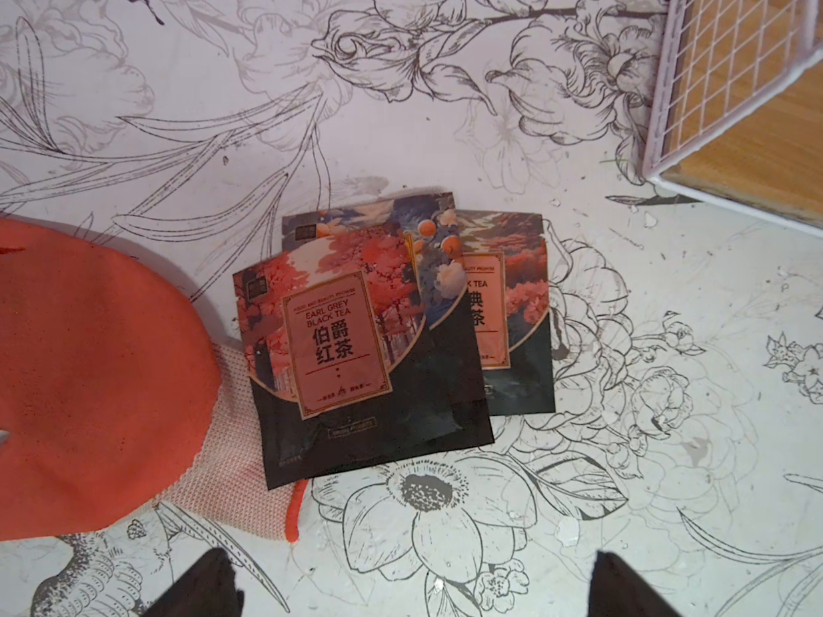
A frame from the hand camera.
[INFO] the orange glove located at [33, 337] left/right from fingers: left: 15 cm
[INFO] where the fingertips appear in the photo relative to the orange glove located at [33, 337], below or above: below
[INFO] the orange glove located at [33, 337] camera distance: 18 cm
